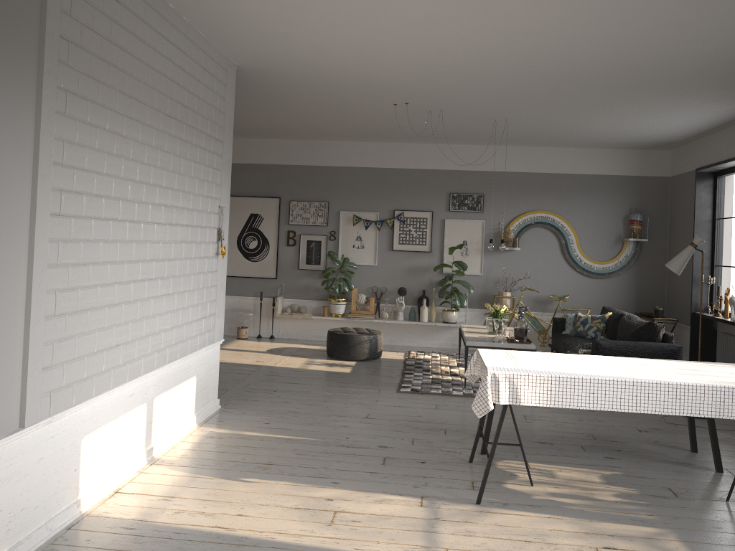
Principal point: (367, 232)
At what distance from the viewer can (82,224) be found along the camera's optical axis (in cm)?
322

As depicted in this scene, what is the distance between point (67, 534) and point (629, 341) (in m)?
5.41

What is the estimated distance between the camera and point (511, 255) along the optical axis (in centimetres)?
926

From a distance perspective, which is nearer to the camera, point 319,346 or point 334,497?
point 334,497

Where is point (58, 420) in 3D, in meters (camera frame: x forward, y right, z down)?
(3.13, -1.52, 0.93)

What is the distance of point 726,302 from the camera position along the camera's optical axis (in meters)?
7.35

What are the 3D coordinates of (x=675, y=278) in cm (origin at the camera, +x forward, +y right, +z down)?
(874, 423, 64)

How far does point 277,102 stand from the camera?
7005 millimetres

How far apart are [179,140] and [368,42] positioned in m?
1.58

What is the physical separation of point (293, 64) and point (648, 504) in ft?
13.8

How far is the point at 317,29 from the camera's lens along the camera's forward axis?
4.54 metres

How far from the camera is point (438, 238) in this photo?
369 inches

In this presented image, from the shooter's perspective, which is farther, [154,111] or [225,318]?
[225,318]

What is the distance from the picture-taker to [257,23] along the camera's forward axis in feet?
14.6

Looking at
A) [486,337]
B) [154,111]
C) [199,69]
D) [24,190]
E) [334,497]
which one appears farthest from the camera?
[486,337]

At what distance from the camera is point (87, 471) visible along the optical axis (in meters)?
3.42

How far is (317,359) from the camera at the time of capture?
801cm

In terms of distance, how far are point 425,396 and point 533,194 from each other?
4120 mm

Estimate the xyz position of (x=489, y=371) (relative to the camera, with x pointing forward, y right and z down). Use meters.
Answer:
(3.64, 0.70, 0.80)

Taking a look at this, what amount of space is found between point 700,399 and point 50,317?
3431 millimetres

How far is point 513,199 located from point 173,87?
20.0 feet

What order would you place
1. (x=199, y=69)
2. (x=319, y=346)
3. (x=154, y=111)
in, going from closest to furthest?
(x=154, y=111) → (x=199, y=69) → (x=319, y=346)

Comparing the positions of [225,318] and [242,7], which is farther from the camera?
[225,318]
